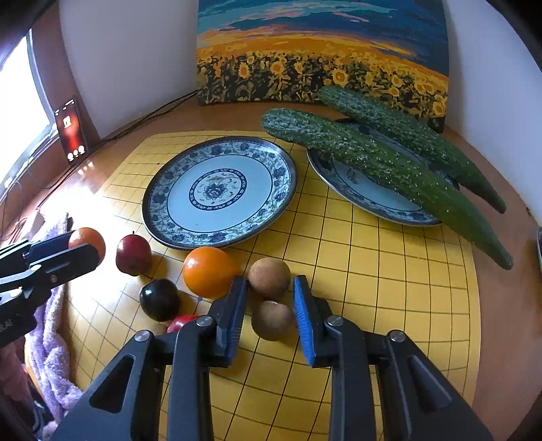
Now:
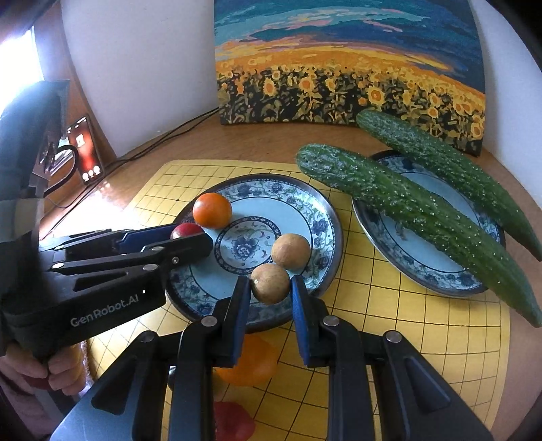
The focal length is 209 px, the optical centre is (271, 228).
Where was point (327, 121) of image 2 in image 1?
[294, 100]
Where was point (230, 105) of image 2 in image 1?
[207, 87]
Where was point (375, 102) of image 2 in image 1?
[339, 82]
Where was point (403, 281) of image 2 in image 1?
[355, 214]
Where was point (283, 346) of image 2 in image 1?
[246, 266]
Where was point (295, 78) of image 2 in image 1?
[267, 62]
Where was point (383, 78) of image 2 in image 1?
[348, 62]
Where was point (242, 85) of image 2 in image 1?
[219, 69]
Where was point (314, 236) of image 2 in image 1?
[274, 179]
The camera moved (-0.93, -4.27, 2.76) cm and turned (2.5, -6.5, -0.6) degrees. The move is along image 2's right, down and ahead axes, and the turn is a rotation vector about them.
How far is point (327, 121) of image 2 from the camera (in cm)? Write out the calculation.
Same point in image 1: (294, 100)
Lens distortion: too large to triangulate
Depth by eye ≈ 29.7 cm
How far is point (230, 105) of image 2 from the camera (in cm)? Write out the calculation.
Same point in image 1: (207, 87)
Lens distortion: too large to triangulate
Depth by eye ≈ 33.0 cm
